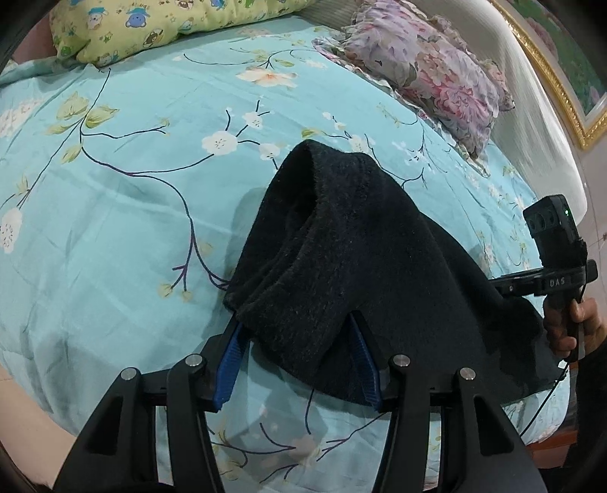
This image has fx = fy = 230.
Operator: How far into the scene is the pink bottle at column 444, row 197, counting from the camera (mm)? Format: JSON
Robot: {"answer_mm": null}
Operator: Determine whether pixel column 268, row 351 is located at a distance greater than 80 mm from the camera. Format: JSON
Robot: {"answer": true}
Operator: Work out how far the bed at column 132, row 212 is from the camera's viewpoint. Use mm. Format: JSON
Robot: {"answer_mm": 111}
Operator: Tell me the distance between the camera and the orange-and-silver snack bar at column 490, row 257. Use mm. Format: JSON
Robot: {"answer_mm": null}
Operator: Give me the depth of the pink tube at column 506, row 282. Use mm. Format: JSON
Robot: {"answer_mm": null}
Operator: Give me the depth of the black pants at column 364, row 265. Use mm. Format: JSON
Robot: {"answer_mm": 123}
